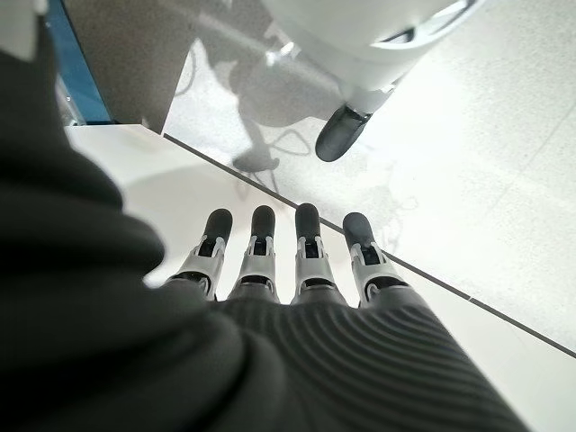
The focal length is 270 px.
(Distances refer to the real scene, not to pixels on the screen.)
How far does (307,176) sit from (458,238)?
1.069 ft

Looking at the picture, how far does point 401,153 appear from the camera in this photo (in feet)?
1.684

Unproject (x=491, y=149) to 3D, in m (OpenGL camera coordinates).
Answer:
(0.407, 0.122, -0.477)

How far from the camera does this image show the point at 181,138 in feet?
1.932

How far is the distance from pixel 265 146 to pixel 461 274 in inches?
19.21

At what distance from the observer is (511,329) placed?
1.496 feet

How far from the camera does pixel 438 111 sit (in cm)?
47.8

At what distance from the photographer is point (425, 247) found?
55.5 cm

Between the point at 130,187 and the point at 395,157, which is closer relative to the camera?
the point at 130,187

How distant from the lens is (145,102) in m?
0.580

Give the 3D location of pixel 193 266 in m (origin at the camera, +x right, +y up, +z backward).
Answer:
(-0.029, -0.020, -0.108)

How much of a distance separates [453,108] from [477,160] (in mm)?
106

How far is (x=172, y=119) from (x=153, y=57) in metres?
0.124

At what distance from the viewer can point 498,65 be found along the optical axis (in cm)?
43.5

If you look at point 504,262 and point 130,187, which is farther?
point 504,262

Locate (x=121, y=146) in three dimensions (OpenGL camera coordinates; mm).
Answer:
(-220, 110, -413)

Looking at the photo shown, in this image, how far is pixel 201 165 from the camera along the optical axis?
1.645 ft

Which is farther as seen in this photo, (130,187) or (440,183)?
(440,183)

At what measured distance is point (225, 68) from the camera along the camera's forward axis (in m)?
0.532

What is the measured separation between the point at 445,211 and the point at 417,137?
0.158 metres

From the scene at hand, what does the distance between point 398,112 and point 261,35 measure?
29.2 centimetres
